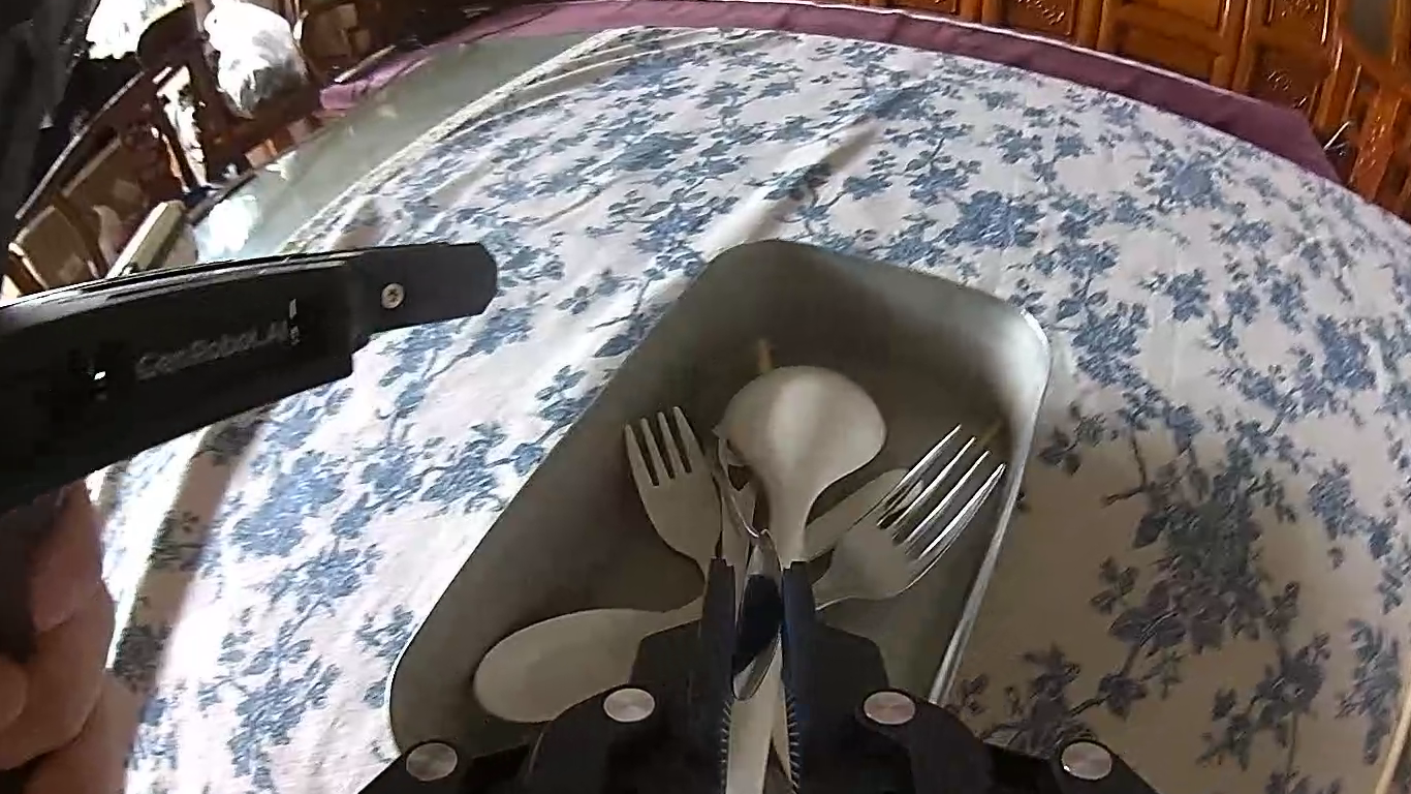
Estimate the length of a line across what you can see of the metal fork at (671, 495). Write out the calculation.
Real span ≈ 2.5 cm
Opposite edges: (644, 508), (712, 478)
Span in pixels = √((712 - 644)² + (508 - 478)²) = 74 px
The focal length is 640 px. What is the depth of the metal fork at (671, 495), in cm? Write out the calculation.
Depth = focal length × real span / span in pixels = 640 × 2.5 / 74 = 21.6 cm
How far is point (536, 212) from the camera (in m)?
0.366
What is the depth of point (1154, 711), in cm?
16.0
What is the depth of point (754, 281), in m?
0.234
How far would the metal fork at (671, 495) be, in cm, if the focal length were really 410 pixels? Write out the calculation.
Depth = focal length × real span / span in pixels = 410 × 2.5 / 74 = 13.9 cm
